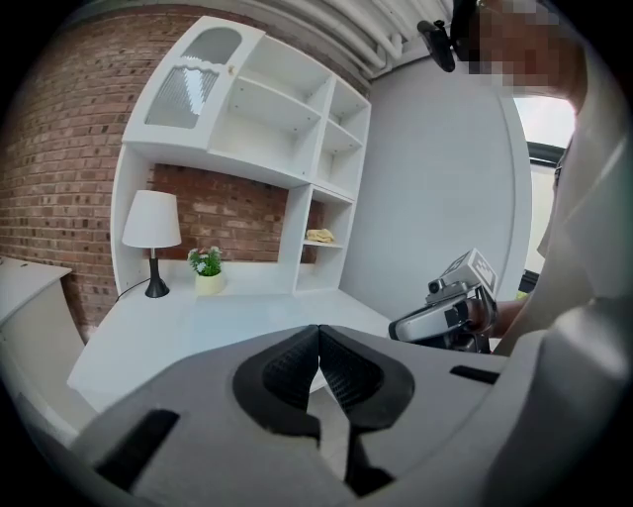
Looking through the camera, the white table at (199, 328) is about 0.335 m away.
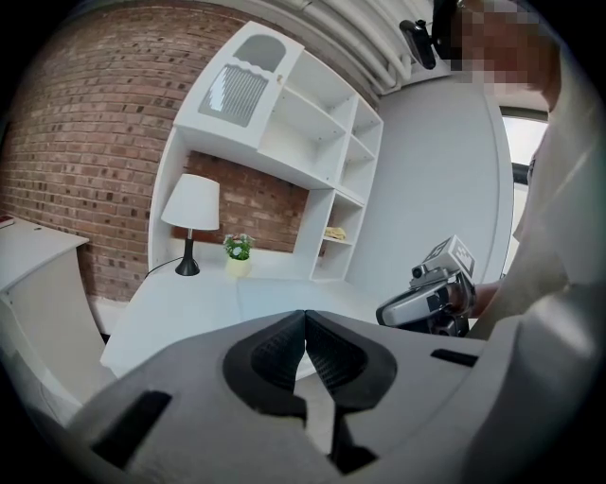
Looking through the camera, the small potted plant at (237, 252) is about 0.532 m away.
